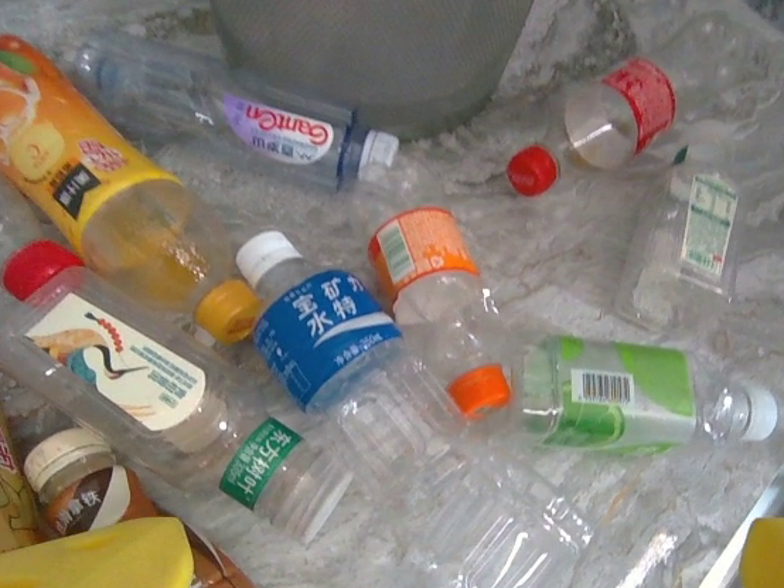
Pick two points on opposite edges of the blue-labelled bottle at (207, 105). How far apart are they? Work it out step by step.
Real span: about 19.1 cm
Edge pixels: (72, 66), (392, 160)
Span in the image = sqrt((392 - 72)^2 + (160 - 66)^2) = 334 px
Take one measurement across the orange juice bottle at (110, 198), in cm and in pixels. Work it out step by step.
Real span: about 5.6 cm
Edge pixels: (71, 241), (148, 158)
Span in the image = sqrt((148 - 71)^2 + (241 - 158)^2) = 113 px
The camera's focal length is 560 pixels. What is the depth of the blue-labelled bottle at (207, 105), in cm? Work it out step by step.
Distance from the camera = focal length * real span / span in the image = 560 * 19.1 / 334 = 32.0 cm
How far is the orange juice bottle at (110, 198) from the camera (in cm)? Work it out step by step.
Distance from the camera = focal length * real span / span in the image = 560 * 5.6 / 113 = 27.8 cm
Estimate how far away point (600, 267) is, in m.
0.382
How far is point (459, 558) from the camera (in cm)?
29.1
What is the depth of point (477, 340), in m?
0.292
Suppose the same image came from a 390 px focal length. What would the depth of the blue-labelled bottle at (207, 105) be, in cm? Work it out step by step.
Distance from the camera = focal length * real span / span in the image = 390 * 19.1 / 334 = 22.3 cm
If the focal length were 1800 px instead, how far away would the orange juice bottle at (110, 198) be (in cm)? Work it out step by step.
Distance from the camera = focal length * real span / span in the image = 1800 * 5.6 / 113 = 89.2 cm
